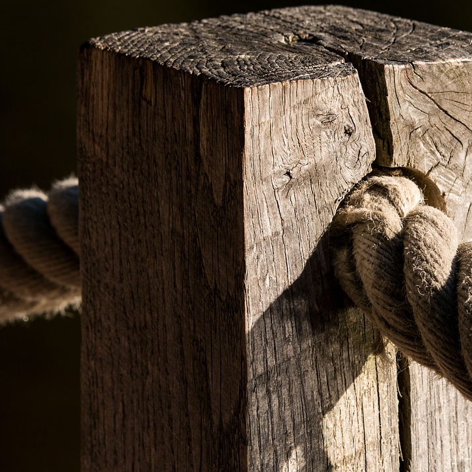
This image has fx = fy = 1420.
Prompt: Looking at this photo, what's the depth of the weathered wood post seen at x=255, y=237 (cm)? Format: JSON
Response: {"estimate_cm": 50.2}

